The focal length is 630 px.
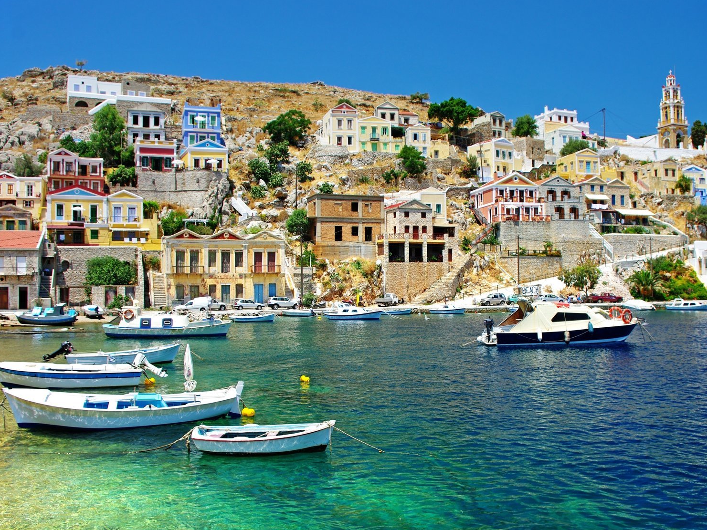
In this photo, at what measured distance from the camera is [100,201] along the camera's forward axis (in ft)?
210

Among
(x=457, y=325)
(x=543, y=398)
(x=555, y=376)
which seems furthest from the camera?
(x=457, y=325)

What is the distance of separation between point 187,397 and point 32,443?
444 centimetres

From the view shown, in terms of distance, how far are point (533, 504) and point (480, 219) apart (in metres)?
63.6

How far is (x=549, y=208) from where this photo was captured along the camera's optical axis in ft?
244

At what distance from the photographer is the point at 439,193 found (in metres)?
72.3

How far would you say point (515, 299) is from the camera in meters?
61.8

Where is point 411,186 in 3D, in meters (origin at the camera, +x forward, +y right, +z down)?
(79.79, 7.41, -9.95)

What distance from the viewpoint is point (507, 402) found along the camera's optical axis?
2256 cm

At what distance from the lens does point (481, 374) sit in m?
28.3

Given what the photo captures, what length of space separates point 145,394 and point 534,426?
477 inches

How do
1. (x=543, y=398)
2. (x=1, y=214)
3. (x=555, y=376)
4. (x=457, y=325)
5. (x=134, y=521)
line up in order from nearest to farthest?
(x=134, y=521), (x=543, y=398), (x=555, y=376), (x=457, y=325), (x=1, y=214)

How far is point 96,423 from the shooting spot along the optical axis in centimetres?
1870

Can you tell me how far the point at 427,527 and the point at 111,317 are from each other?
4759 cm

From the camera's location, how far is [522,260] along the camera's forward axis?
6857 cm

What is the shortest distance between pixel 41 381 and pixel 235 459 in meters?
11.2

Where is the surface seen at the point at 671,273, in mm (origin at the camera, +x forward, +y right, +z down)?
(69873, 35476, 909)

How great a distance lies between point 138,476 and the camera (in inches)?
590

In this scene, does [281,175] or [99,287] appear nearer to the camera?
[99,287]

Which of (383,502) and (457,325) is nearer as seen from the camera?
(383,502)

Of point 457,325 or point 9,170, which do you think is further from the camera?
point 9,170

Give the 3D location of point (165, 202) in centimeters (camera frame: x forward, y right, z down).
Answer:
(7043, -2102, -700)

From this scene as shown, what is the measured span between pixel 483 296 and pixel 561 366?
33.7m
